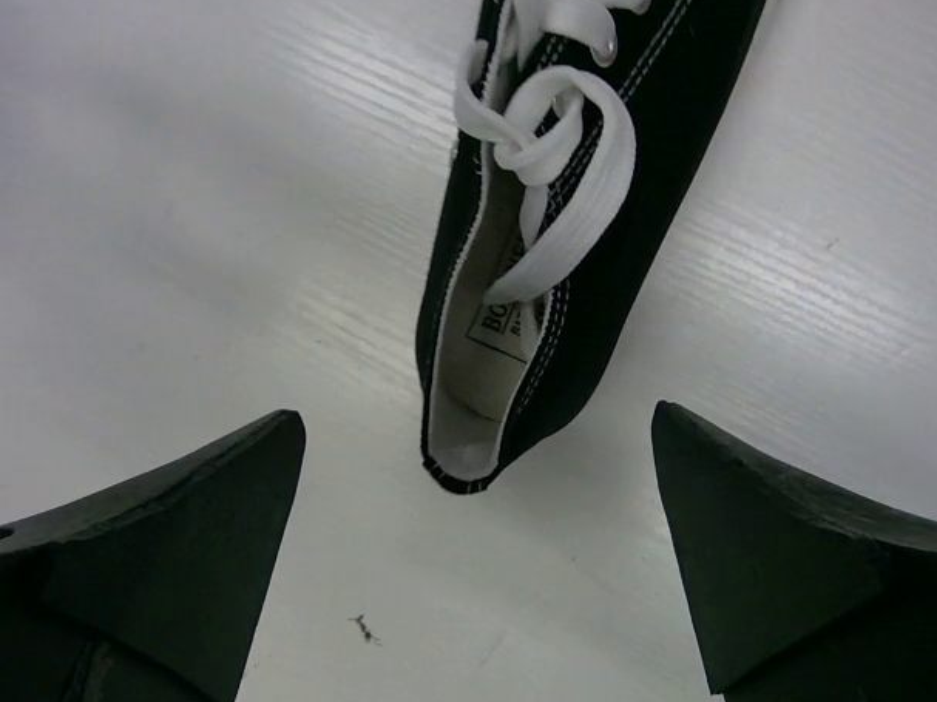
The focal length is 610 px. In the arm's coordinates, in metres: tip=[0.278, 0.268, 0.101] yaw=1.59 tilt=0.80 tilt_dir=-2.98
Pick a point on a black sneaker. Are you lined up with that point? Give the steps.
Black sneaker: pixel (584, 128)
Going straight down, the gripper lands at: (486, 406)
Error right in the picture ~ 0.026 m
Error up in the picture ~ 0.067 m
Picture right, in the arm's axes = (cos(yaw), sin(yaw)) = (cos(1.59), sin(1.59)) = (-0.019, 1.000)
Picture up, in the arm's axes = (-sin(yaw), cos(yaw)) = (-1.000, -0.019)
Move = error right * picture right + error up * picture up = 0.026 * (-0.019, 1.000) + 0.067 * (-1.000, -0.019) = (-0.067, 0.025) m
New position = tip + move = (0.278, 0.268) + (-0.067, 0.025) = (0.211, 0.293) m
Length of the move = sqrt((-0.067)**2 + 0.025**2) = 0.072 m
Lined up (within 0.02 m)? 0.072 >= 0.02, so no
